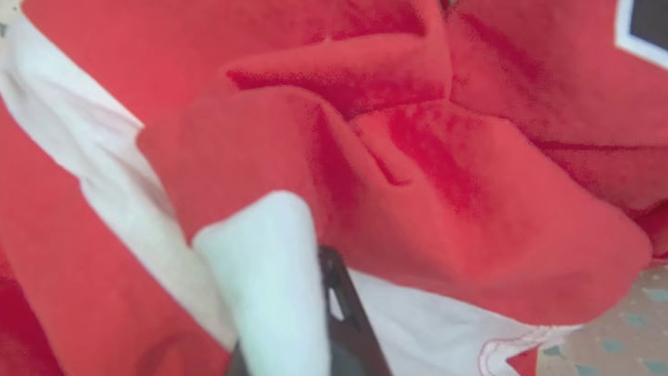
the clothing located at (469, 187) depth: 10 cm
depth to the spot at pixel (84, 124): 10 cm
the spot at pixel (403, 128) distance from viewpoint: 10 cm
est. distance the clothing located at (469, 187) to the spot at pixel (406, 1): 4 cm
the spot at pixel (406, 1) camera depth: 9 cm
